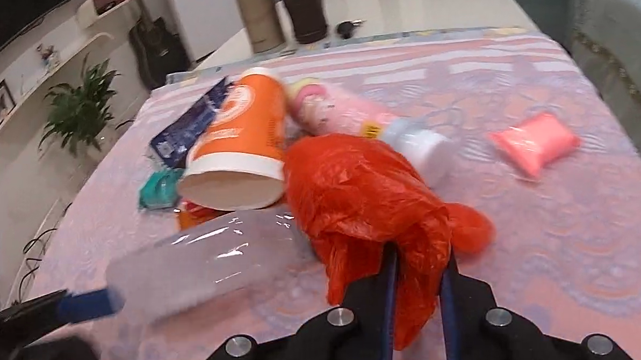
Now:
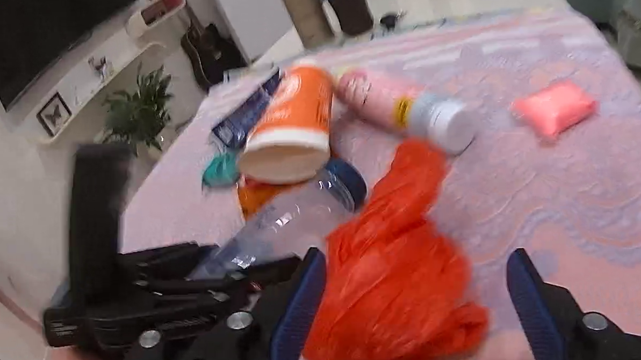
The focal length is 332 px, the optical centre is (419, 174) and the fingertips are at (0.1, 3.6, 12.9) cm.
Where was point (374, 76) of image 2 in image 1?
[338, 95]
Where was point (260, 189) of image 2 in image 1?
[204, 216]
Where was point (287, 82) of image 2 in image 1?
[236, 93]
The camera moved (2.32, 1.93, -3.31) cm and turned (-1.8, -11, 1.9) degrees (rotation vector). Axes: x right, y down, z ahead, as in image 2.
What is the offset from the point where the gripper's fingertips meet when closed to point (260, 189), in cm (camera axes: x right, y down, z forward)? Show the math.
Same point in image 1: (204, 216)
Lens distortion: too large to triangulate
Depth ≈ 29.6 cm
Right of the camera ≈ -15.4 cm
Down from the camera ≈ 1.5 cm
Offset = (right, down, depth) - fingertips = (-15.4, 1.5, 29.6) - (0.1, 3.6, 12.9) = (-15.5, -2.1, 16.7) cm
Is that point where the fingertips would close? no
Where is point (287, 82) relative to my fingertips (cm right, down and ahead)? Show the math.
Same point in image 1: (236, 93)
Lens distortion: too large to triangulate
Depth ≈ 29.1 cm
Right of the camera ≈ -12.7 cm
Down from the camera ≈ -8.8 cm
Offset = (right, down, depth) - fingertips = (-12.7, -8.8, 29.1) - (0.1, 3.6, 12.9) = (-12.8, -12.4, 16.2) cm
Is that point where the fingertips would close? no
